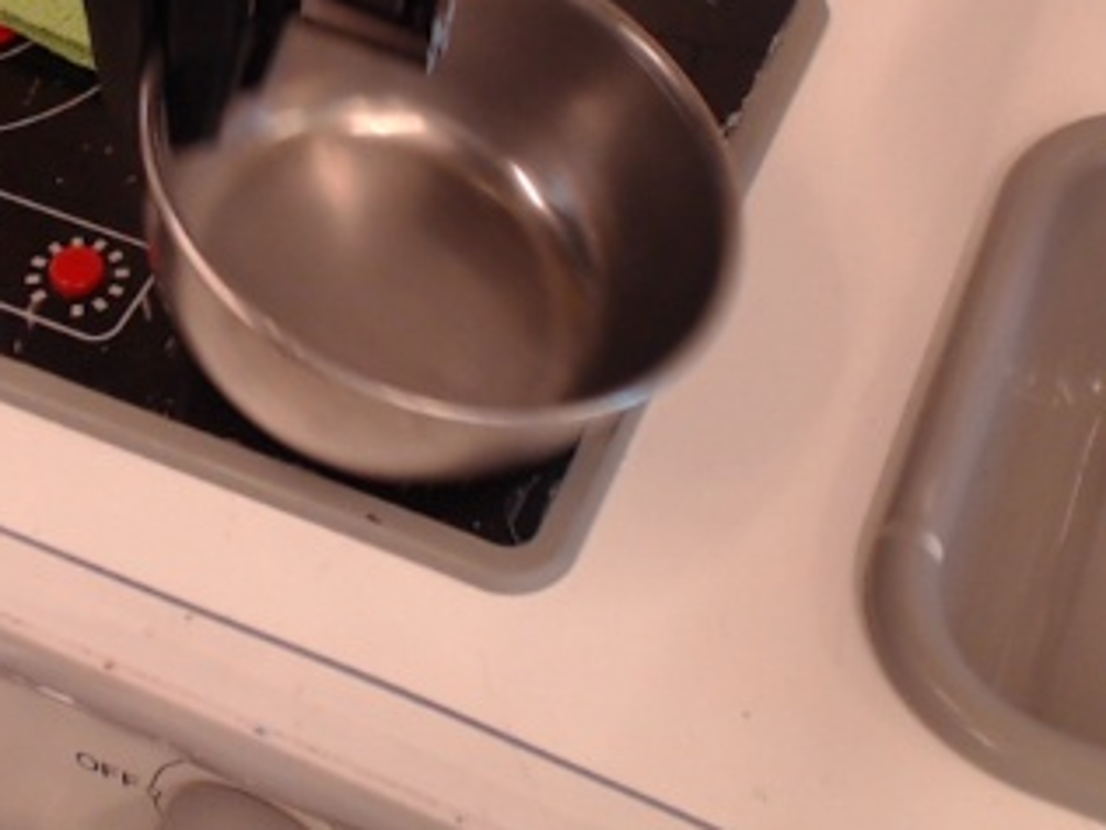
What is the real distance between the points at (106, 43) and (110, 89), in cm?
1.2
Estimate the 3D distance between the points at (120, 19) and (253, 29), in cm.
2.8
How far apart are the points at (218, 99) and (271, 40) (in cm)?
2.3
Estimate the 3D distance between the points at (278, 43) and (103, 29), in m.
0.037
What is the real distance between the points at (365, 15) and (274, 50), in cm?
4.1
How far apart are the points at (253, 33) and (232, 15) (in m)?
0.007
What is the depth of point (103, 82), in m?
0.425
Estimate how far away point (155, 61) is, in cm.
43.1
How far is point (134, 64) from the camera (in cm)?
42.1
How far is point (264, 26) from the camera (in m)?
0.405
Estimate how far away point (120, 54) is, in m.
0.417
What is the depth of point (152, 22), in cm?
42.1
